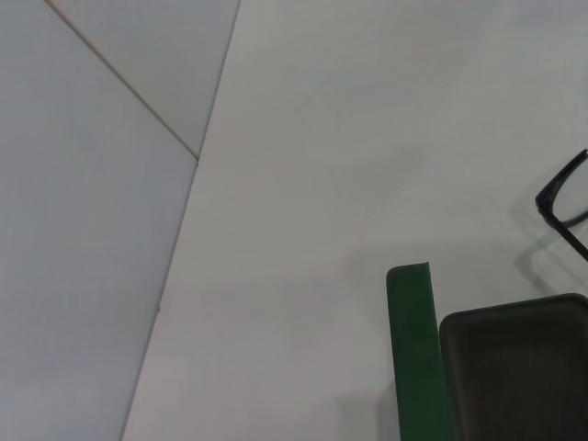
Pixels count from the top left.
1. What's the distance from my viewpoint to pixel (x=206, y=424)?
13.8 inches
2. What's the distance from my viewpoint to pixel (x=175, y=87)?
18.3 inches
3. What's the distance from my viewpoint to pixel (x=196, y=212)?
17.9 inches
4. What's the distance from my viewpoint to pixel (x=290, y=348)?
13.8 inches
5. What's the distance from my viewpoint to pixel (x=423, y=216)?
14.1 inches
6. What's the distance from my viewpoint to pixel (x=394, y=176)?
15.1 inches
